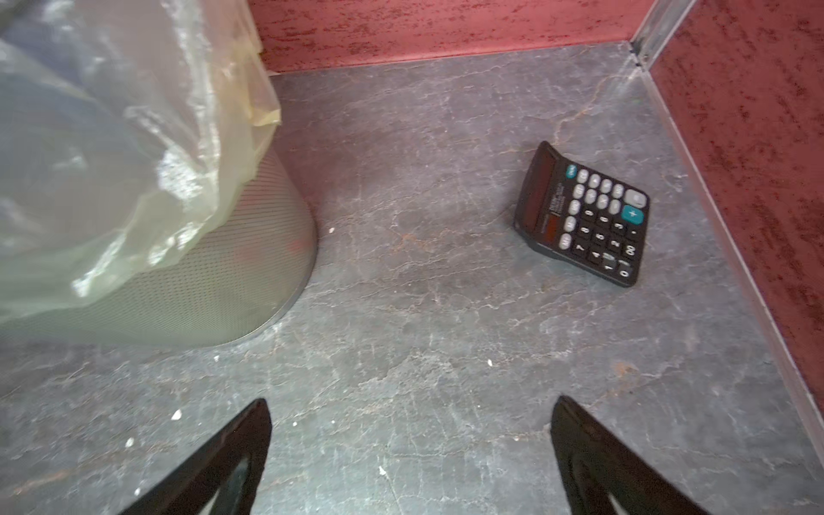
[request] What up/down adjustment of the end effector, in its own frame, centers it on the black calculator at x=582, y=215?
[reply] down: 0.022 m
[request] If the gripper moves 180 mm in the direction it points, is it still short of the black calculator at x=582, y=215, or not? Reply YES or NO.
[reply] YES
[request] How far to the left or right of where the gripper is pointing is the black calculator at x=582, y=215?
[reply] right: 0.192 m
